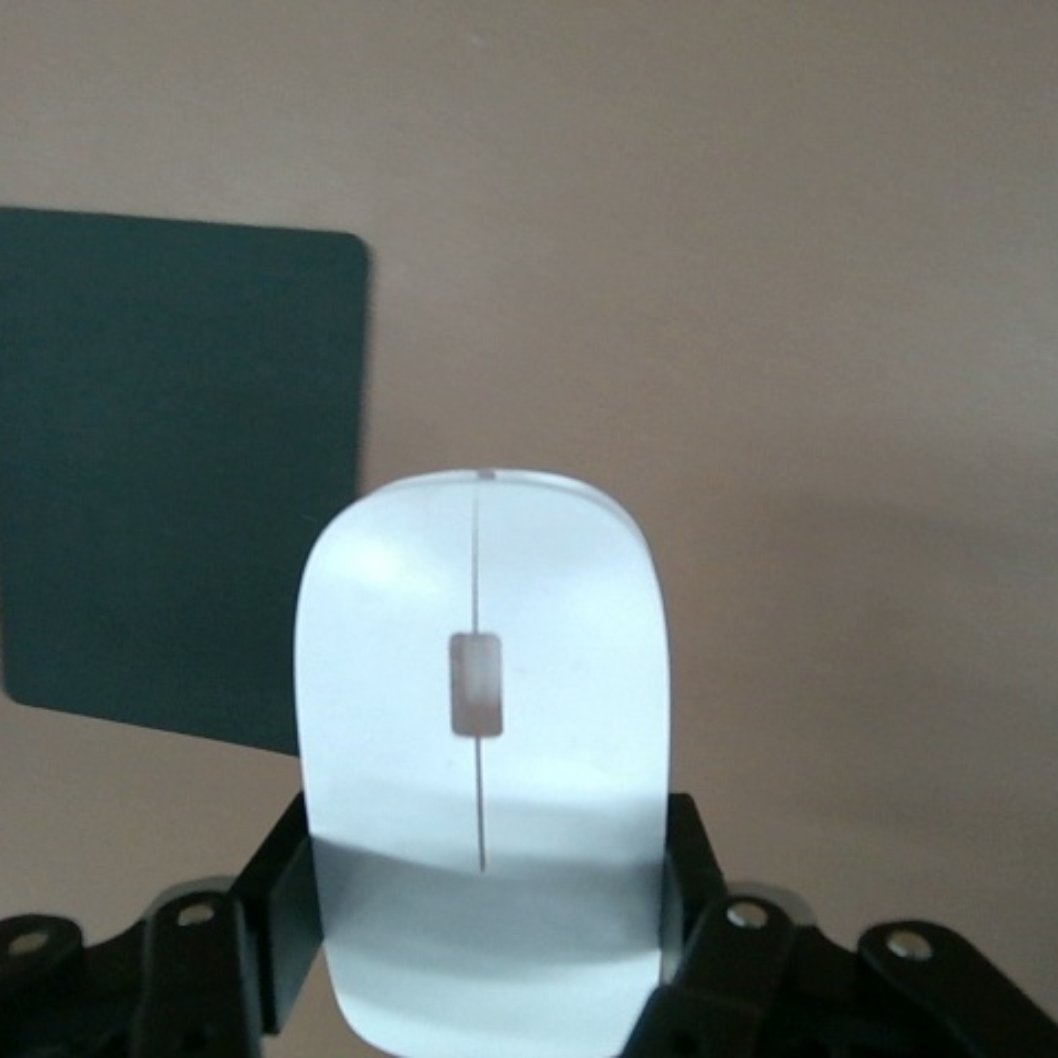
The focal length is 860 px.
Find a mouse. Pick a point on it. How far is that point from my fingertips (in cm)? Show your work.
Where the fingertips would meet: at (493, 861), depth ~ 16.4 cm
Mouse: at (483, 710), depth ~ 13.0 cm
Forward = object depth - fingertip depth = 13.0 - 16.4 = -3.4 cm
Right of the fingertips ~ 0.1 cm
Down from the fingertips ~ -3.6 cm
Straight-line distance = sqrt(forward**2 + right**2 + down**2) = sqrt((-3.4)**2 + 0.1**2 + (-3.6)**2) = 5.0 cm
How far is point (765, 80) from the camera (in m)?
0.28
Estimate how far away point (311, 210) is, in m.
0.31
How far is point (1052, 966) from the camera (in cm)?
32.0
